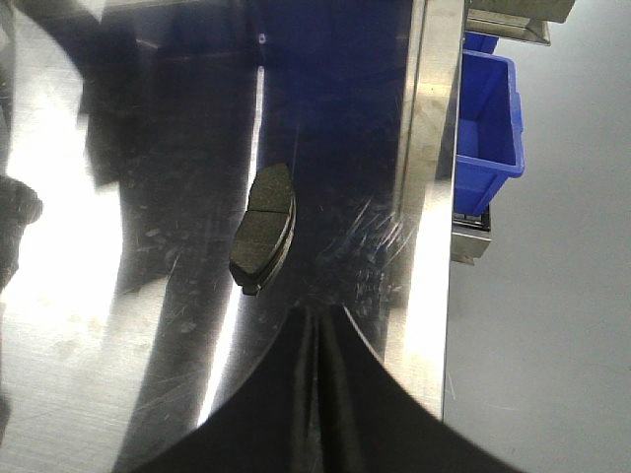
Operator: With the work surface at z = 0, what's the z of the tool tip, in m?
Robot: 0.175
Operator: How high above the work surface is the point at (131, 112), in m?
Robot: 0.000
